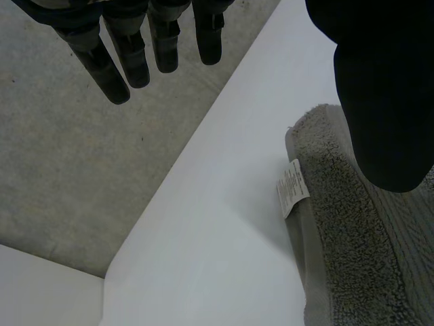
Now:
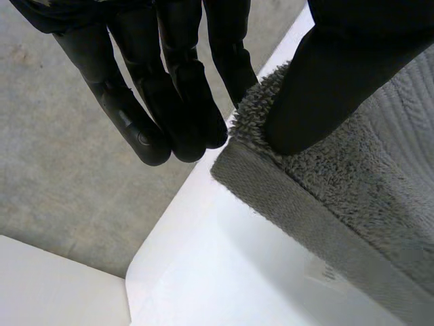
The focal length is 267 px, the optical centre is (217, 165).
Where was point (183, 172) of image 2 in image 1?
[159, 176]
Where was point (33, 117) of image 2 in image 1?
[8, 128]
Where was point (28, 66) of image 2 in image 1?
[1, 81]
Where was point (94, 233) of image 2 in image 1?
[74, 236]
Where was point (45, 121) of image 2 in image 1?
[20, 132]
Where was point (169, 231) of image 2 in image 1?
[142, 233]
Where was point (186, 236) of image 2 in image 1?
[153, 238]
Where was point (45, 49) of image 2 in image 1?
[16, 65]
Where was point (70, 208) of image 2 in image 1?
[50, 213]
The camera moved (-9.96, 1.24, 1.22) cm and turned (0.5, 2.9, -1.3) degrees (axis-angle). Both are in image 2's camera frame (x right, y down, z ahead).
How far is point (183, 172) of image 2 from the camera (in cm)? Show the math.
Match in image 1: (159, 176)
Lens distortion: small
Without the rotation = (159, 176) rotated by (-0.5, -2.9, 1.3) degrees = (144, 177)
Parallax in x = 144 − 183 = -39 px
Pixels from centre = 144 − 217 = -73 px
Depth = (focal length × move right − pixels from centre × move ahead) ÷ parallax = (267 × (-9.96) − (-73) × 1.22) ÷ (-39) = (-2659.32 − (-89.06)) ÷ (-39) = -2570.26 ÷ (-39) = 65.9 cm
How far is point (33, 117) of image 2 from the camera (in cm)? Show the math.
Match in image 1: (8, 128)
Lens distortion: small
Without the rotation = (8, 128) rotated by (-0.5, -2.9, 1.3) degrees = (-13, 124)
Parallax in x = -13 − 33 = -46 px
Pixels from centre = -13 − 217 = -230 px
Depth = (focal length × move right − pixels from centre × move ahead) ÷ parallax = (267 × (-9.96) − (-230) × 1.22) ÷ (-46) = (-2659.32 − (-280.6)) ÷ (-46) = -2378.72 ÷ (-46) = 51.7 cm
